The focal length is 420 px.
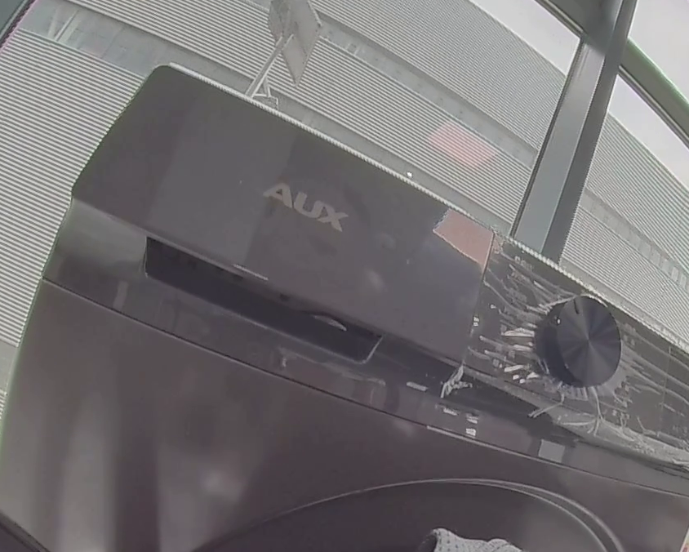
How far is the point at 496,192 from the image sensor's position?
44.15 inches

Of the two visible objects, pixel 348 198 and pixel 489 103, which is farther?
pixel 489 103

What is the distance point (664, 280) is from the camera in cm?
122.7

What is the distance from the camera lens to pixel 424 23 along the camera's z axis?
3.543 feet

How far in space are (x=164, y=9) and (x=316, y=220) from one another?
104.4cm

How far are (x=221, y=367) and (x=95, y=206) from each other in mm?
94

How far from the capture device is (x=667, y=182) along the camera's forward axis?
1255 mm

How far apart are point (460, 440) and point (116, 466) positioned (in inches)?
7.15

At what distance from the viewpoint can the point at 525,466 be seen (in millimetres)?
227

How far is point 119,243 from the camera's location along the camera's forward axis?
19.6 cm

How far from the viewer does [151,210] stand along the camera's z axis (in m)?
0.193

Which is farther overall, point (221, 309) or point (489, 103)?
point (489, 103)

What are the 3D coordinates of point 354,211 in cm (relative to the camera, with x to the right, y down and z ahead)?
(0.5, -3.3, 21.9)

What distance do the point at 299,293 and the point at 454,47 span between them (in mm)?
1149

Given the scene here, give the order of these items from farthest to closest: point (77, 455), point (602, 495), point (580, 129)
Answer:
point (580, 129), point (602, 495), point (77, 455)

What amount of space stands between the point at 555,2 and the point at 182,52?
1101 mm

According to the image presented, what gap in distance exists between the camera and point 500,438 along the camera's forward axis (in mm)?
224

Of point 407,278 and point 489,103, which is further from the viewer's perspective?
point 489,103

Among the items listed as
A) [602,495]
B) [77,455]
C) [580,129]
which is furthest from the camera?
[580,129]

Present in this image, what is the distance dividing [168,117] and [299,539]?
224 mm

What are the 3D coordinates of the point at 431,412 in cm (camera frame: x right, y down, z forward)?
(4.5, 7.4, 21.7)

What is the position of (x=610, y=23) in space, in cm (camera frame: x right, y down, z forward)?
(80.9, -87.2, 111.3)

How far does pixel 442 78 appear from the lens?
1.088 meters
